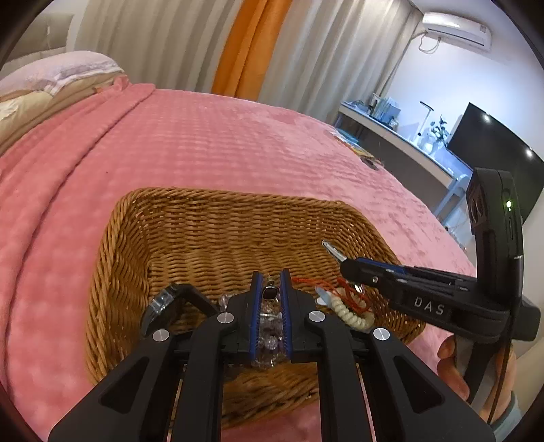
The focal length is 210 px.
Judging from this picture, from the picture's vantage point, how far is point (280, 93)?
1636mm

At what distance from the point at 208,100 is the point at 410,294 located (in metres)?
1.03

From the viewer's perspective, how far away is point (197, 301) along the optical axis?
13.5 centimetres

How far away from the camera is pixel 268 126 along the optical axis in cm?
70.4

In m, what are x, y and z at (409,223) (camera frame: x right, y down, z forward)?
(0.369, -0.005, 0.476)

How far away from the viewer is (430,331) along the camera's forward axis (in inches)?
8.56

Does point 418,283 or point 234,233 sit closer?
point 418,283

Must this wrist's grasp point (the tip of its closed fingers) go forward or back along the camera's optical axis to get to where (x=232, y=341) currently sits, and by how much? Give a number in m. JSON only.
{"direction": "back", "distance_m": 0.062}

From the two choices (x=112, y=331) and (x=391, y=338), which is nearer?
(x=391, y=338)

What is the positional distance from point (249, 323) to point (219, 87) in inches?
73.21

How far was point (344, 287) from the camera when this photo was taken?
212 millimetres

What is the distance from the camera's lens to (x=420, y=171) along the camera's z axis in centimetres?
134.9

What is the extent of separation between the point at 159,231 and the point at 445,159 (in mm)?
2116

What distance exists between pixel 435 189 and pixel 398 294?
163.6 cm

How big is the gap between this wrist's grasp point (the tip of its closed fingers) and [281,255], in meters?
0.11

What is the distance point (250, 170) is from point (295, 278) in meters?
0.24

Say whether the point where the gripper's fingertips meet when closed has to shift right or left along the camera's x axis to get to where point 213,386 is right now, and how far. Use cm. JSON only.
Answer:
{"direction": "left", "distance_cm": 1.6}

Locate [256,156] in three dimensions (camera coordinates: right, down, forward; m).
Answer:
(-0.033, -0.153, 0.448)

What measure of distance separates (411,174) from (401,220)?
1.37 m

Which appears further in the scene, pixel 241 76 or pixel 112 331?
pixel 241 76

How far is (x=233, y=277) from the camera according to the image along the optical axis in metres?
0.20

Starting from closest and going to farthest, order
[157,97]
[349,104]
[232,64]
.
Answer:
[157,97]
[232,64]
[349,104]

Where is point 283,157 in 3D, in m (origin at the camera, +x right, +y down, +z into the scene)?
(0.029, -0.166, 0.492)

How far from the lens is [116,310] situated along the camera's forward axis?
0.10 metres

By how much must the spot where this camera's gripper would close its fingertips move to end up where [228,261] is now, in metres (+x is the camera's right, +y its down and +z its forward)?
(-0.044, 0.002, 0.079)

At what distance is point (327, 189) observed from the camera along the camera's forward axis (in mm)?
427

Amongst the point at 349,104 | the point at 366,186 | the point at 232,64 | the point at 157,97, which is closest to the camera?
the point at 366,186
